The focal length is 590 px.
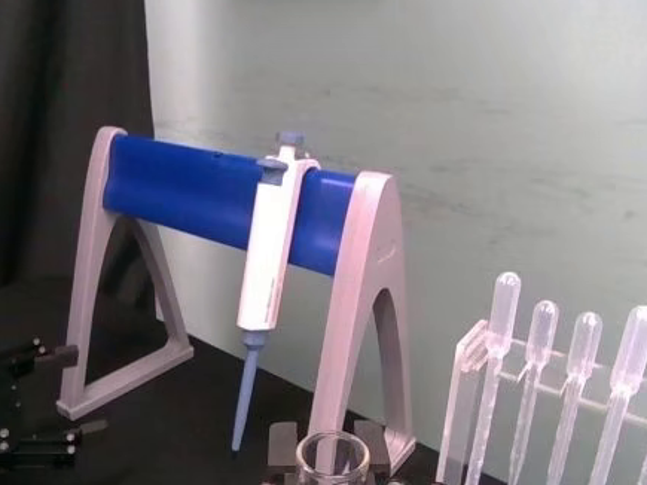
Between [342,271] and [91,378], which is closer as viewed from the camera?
[342,271]

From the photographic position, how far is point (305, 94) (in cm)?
89.1

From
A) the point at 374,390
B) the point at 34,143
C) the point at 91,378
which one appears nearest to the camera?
the point at 91,378

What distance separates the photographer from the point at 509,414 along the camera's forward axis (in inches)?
33.64

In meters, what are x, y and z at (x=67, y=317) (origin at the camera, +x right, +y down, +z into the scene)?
(-0.345, 0.101, 0.764)

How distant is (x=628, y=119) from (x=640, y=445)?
0.39 metres

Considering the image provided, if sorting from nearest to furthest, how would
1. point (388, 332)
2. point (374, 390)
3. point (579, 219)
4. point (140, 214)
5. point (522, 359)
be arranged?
point (522, 359)
point (388, 332)
point (140, 214)
point (579, 219)
point (374, 390)

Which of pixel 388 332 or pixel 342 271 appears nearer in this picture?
pixel 342 271

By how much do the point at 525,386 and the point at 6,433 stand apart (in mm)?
334

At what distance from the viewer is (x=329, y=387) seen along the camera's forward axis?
1.312 feet

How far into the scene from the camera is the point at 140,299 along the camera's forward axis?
1061mm

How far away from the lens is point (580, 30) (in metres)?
0.66

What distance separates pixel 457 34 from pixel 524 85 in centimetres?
10.4

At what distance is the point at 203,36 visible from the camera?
976 millimetres

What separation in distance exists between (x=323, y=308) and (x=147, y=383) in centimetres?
42.6

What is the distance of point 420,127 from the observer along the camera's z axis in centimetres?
79.9

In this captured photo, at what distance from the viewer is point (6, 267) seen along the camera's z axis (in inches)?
33.32

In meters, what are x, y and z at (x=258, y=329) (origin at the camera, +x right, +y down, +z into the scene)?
(-0.046, 0.061, 0.405)

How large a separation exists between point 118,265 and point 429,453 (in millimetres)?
659

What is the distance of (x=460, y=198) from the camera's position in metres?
0.80

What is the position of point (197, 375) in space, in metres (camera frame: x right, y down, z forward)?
(-0.142, 0.150, 0.647)

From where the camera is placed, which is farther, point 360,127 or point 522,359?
point 360,127

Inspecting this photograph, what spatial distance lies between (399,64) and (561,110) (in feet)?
0.71
